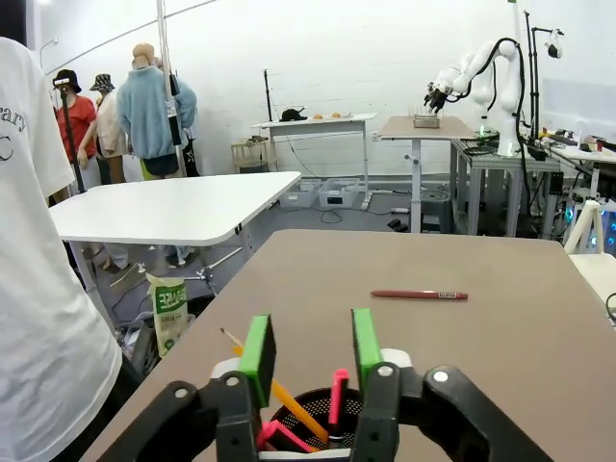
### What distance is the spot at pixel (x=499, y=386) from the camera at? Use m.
0.311 metres.

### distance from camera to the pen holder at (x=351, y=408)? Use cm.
21.6 centimetres.

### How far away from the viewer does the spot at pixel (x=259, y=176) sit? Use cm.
124.9 centimetres.

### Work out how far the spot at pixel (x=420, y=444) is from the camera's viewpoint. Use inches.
10.6 inches.

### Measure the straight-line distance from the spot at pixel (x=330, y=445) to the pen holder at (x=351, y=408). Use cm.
2.9 centimetres.

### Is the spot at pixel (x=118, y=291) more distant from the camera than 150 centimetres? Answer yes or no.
Yes.

